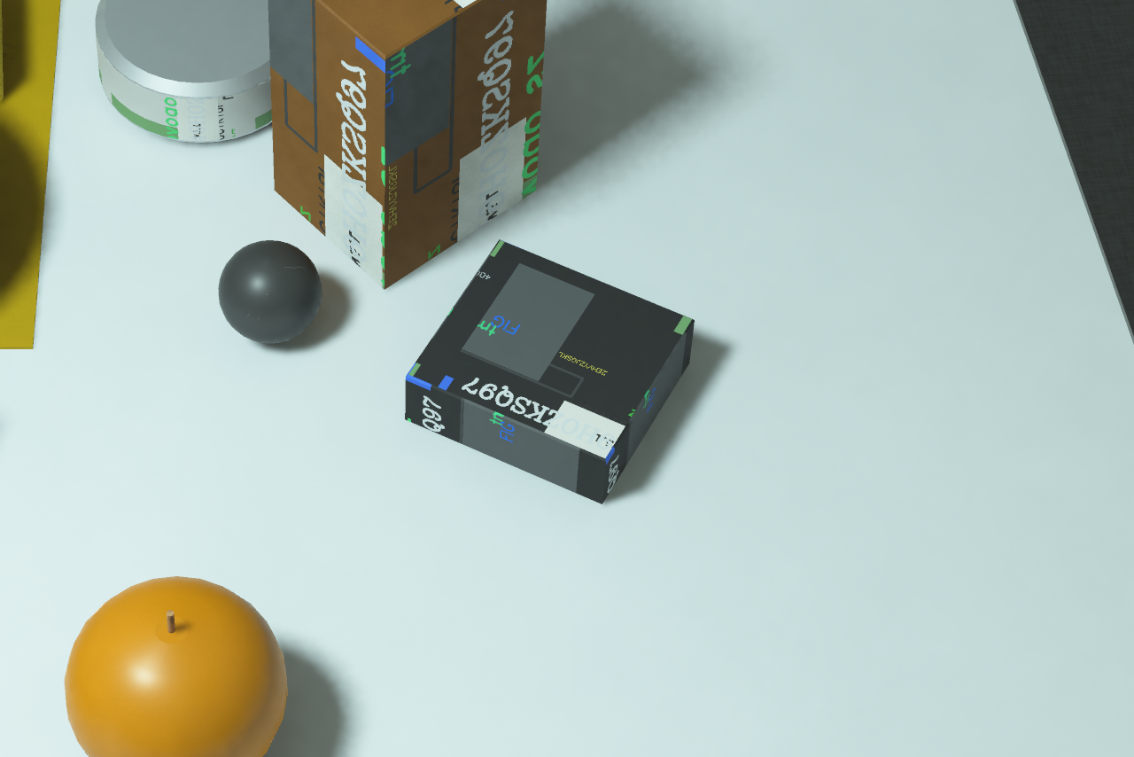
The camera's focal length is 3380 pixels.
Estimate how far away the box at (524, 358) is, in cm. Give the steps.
Actual size ≈ 8.8 cm
Endpoints: (442, 323), (656, 415)
Size in pixels = √((656 − 442)² + (415 − 323)²) = 233 px
Depth = focal length × actual size / size in pixels = 3380 × 8.8 / 233 = 127.7 cm
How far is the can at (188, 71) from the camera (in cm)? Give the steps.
Actual size ≈ 7.1 cm
Endpoints: (99, 71), (269, 71)
Size in pixels = 269 − 99 = 170 px
Depth = focal length × actual size / size in pixels = 3380 × 7.1 / 170 = 141.2 cm
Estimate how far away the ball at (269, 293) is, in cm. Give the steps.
Actual size ≈ 3.9 cm
Endpoints: (269, 240), (269, 343)
Size in pixels = 343 − 240 = 103 px
Depth = focal length × actual size / size in pixels = 3380 × 3.9 / 103 = 128.0 cm
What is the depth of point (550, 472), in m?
1.271
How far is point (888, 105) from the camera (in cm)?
140.4
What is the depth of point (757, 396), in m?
1.306
